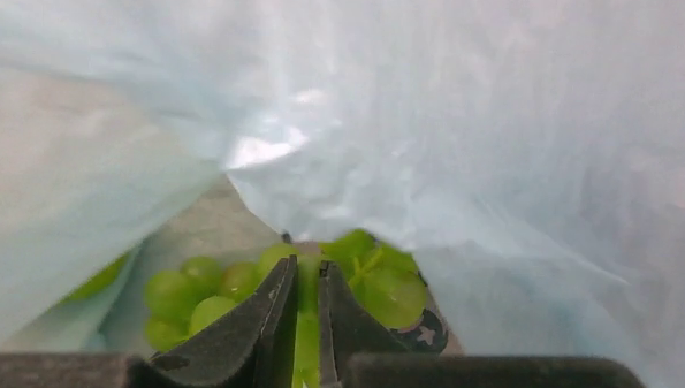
1. Find the distance between the surface at (174, 233) and the camera. [metres] Reply in plain English.
It's 0.225 m away.
2. If I drew a straight line from the surface at (641, 182) to the surface at (467, 5), how long would it be (metres)? Reply in plain English.
0.100 m
3. What is the depth value of the surface at (227, 31) (metres)? Reply in plain English.
Estimated at 0.215 m.
4. Tell me the distance from the viewpoint to the surface at (212, 210). [metres] Reply in plain English.
It's 0.227 m away.
5. What's the distance from my viewpoint to the surface at (55, 124) (metres)? Reply in plain English.
Depth: 0.237 m.
6. How far away does the surface at (618, 61) sit from the point where this was shot (metres)? Reply in plain English.
The camera is 0.207 m from the surface at (618, 61).
